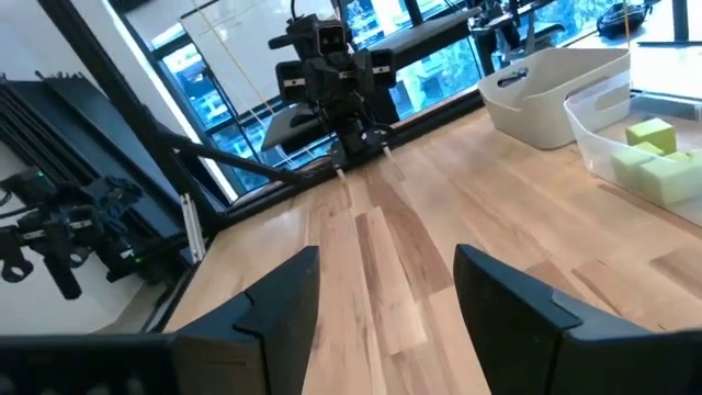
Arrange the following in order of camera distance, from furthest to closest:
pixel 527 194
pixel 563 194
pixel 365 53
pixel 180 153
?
pixel 180 153, pixel 365 53, pixel 527 194, pixel 563 194

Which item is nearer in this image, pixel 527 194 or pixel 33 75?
pixel 527 194

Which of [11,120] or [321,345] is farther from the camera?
[11,120]

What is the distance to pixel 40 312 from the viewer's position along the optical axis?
262.5 centimetres

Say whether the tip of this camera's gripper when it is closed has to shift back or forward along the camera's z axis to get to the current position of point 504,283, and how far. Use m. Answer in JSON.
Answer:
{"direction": "back", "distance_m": 0.032}

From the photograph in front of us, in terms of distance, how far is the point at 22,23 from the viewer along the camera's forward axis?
2.54 meters

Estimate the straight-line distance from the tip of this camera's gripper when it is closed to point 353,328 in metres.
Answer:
0.27

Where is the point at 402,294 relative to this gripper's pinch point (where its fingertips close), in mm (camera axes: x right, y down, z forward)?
(34, 80, 253)

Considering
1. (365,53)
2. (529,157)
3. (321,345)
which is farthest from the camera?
(365,53)

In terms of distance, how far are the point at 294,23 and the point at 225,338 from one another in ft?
2.05

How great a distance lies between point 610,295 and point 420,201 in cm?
27.5

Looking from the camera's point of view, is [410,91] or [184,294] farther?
[410,91]

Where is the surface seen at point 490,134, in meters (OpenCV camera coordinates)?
(0.225, -0.107, 0.602)

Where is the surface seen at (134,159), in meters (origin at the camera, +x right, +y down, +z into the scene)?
(-1.770, -0.299, 2.794)

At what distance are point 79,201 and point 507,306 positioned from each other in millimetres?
900

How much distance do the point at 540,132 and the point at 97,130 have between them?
10.258ft

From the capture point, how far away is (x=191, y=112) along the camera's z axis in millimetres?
3491

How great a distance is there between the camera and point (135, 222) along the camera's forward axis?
8.576ft

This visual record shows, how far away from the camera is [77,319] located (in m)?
2.77

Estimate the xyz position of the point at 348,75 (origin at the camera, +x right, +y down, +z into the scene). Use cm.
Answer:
(-1.5, -19.0, 55.3)

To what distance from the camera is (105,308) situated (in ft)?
9.39

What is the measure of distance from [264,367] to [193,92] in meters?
3.84

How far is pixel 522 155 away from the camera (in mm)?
497

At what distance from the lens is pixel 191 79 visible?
336.4 cm

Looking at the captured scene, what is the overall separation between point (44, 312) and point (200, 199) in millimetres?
2886

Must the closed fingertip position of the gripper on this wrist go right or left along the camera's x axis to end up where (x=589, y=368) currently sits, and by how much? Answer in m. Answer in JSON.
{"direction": "right", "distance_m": 0.024}

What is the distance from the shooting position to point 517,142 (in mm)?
536
